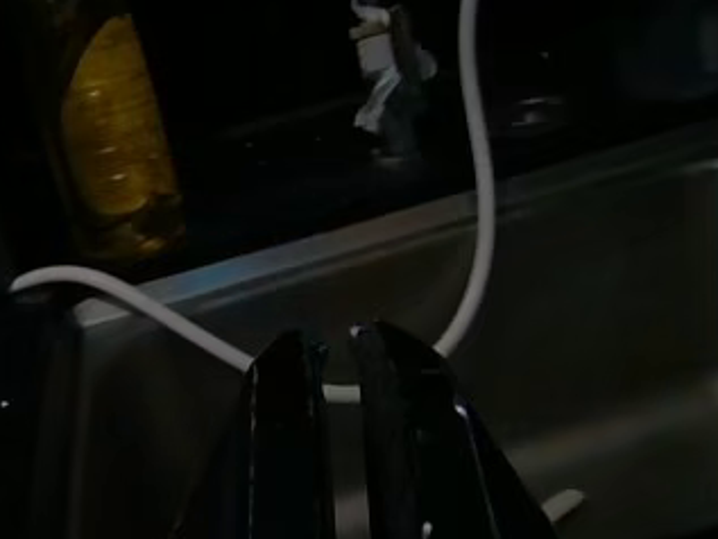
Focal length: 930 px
[request] depth check: the point at (705, 408) vs the point at (66, 352), which is farther
[reply] The point at (705, 408)
[request] What's the depth of the point at (694, 390) in this frame, in m? Round it.
[reply] 0.71 metres
[request] Work out how far the point at (297, 313) is from the camera's viewpoint. (Unit: m) Round it.
[reply] 0.63 metres
[request] Determine the distance from the point at (429, 247) to the point at (75, 229). (Unit: m) Round it.
[reply] 0.25 metres
[request] Tell me the distance from the viewpoint to the point at (91, 304). (Unit: m) Round it.
[reply] 0.61 metres
[request] Can you tell if the point at (429, 247) is more than 0.9 metres away from the camera?
[reply] No
